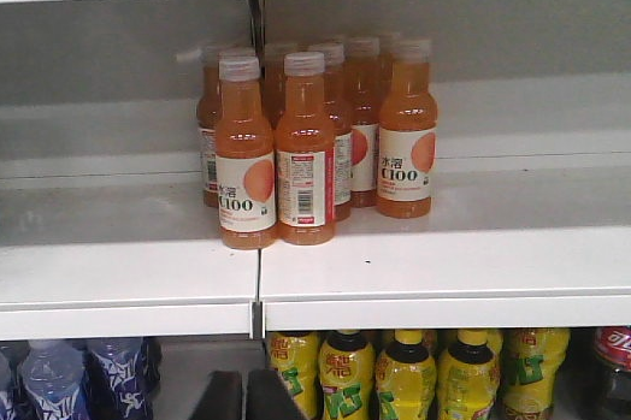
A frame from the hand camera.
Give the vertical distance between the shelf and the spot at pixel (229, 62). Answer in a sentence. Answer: It's 194mm up.
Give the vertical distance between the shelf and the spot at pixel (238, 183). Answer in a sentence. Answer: Its height is 77mm.
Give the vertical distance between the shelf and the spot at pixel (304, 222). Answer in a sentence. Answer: It's 27mm up.
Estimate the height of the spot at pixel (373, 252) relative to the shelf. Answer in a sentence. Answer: It's 0mm up.
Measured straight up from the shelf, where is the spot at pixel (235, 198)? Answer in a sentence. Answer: It's 60mm up.
